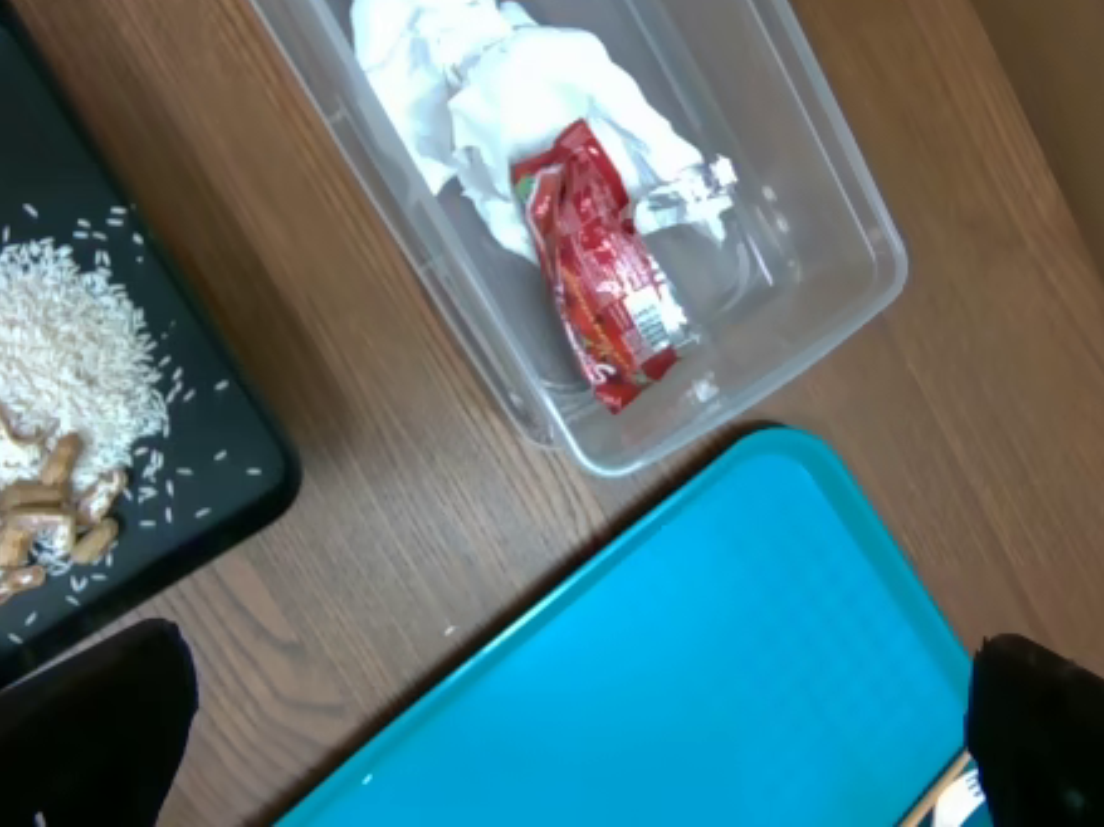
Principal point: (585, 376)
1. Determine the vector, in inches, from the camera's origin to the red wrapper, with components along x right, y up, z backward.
(0.7, 1.2, -15.6)
